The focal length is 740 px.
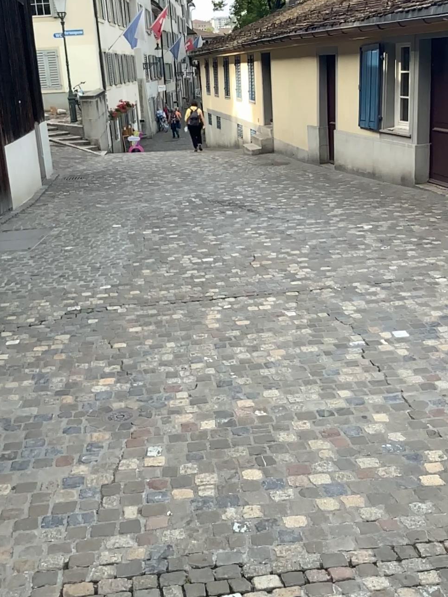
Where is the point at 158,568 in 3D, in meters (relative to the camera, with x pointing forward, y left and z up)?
(2.65, 0.23, -0.96)

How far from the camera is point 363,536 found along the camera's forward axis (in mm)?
2790

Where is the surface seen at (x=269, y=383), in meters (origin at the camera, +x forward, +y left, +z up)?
(4.23, -0.26, -0.49)

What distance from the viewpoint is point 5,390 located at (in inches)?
169

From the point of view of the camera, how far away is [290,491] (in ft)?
10.3

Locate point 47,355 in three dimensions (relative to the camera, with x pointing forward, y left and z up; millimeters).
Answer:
(4805, 1135, -368)

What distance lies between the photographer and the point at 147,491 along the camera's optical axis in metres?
3.17

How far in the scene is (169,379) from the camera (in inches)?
171

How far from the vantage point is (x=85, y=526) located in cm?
294

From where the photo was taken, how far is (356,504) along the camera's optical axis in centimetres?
301

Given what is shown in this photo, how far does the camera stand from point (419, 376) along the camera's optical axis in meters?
4.20

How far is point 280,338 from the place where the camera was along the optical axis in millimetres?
4908
